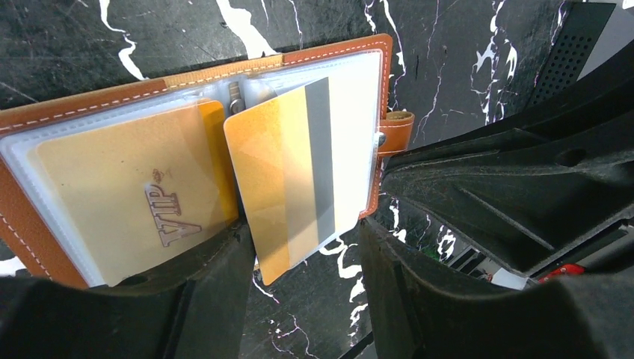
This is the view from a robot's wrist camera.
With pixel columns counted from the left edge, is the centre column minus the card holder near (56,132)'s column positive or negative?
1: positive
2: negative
1
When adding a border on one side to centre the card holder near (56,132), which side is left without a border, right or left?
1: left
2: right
2
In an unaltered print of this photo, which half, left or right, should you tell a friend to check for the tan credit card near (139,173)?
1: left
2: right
1
